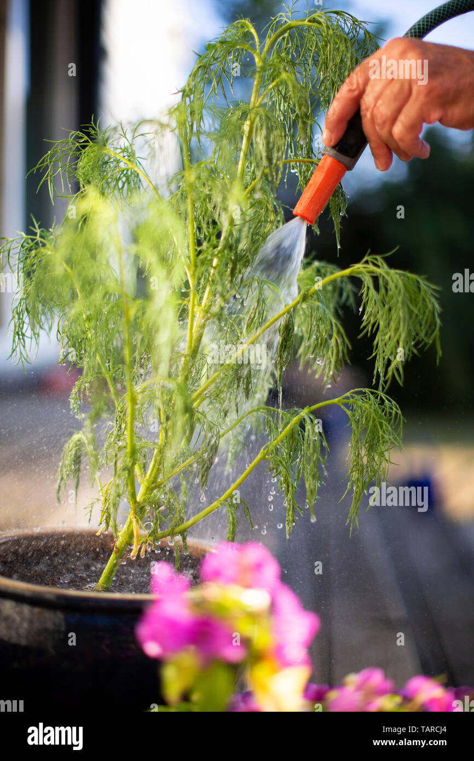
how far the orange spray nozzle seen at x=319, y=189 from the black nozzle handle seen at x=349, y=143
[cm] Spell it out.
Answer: Five centimetres
